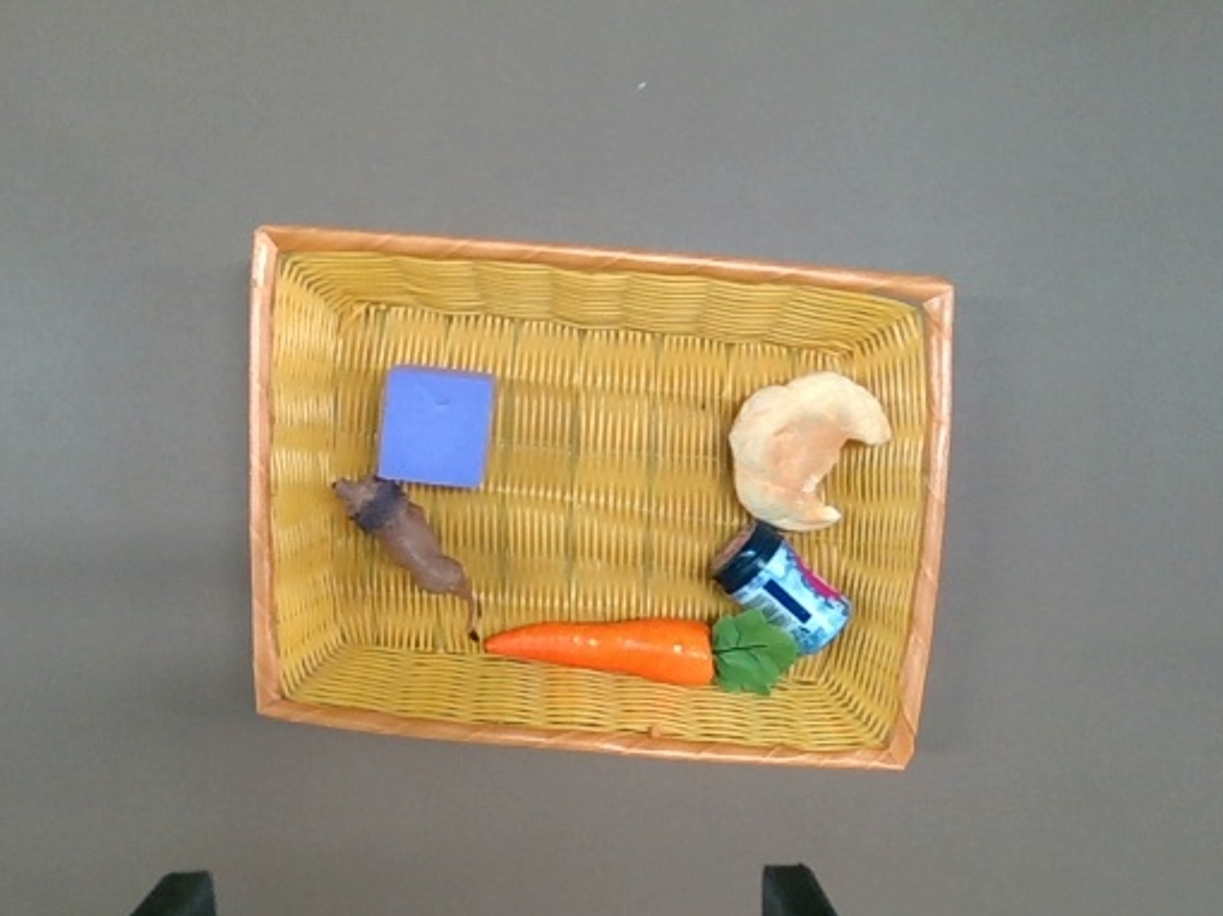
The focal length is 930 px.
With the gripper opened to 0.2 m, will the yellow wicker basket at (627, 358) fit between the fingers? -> no
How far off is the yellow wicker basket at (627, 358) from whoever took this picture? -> 57.5 cm
